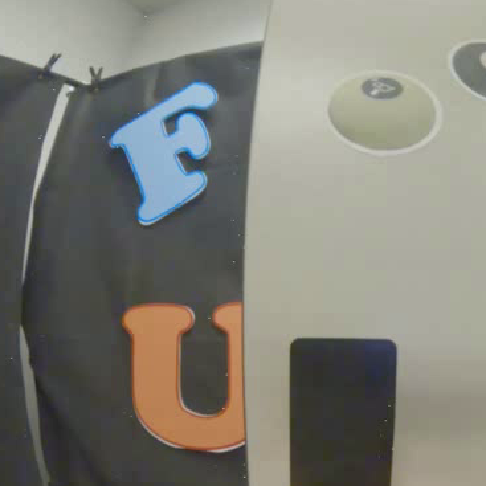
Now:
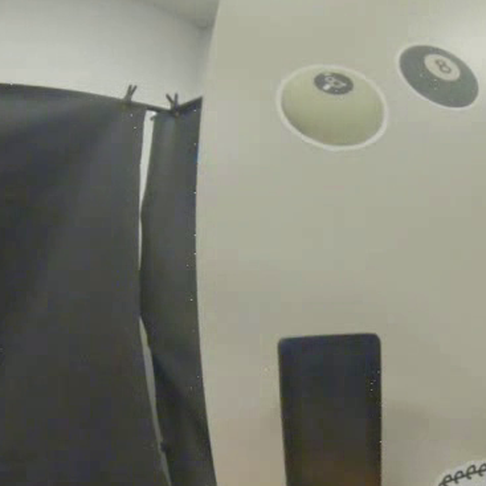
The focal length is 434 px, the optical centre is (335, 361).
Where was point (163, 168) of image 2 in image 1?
[68, 152]
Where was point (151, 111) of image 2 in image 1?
[69, 86]
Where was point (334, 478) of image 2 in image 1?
moved
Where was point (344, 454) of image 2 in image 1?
moved
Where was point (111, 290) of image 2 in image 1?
out of view
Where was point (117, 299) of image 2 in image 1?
out of view
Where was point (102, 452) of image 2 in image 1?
out of view
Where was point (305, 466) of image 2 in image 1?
moved
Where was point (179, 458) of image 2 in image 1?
out of view
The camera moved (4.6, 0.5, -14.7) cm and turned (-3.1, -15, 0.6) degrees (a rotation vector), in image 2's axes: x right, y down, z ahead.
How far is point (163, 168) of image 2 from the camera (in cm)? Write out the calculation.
In image 1: (68, 152)
Lens distortion: too large to triangulate
Estimated depth ≈ 109.4 cm
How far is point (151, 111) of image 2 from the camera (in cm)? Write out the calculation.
In image 1: (69, 86)
Lens distortion: too large to triangulate
Estimated depth ≈ 103.9 cm
